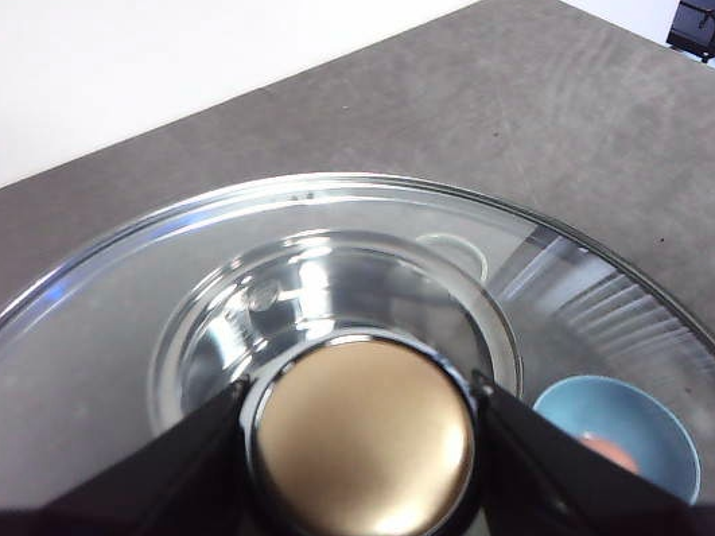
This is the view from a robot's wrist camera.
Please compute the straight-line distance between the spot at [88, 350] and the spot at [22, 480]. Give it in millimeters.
55 mm.
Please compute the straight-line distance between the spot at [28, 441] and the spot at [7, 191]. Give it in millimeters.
625 mm.
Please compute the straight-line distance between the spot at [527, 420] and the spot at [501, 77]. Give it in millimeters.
845 mm.
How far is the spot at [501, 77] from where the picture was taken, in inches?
34.4 in.
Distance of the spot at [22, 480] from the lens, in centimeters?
20.6 cm.
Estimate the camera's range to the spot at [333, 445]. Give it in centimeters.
9.7 cm.
